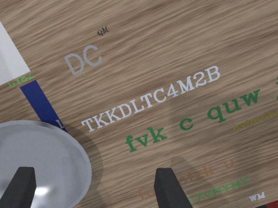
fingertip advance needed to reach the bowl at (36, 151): 5 cm.
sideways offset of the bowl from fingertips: Left by 5 cm.
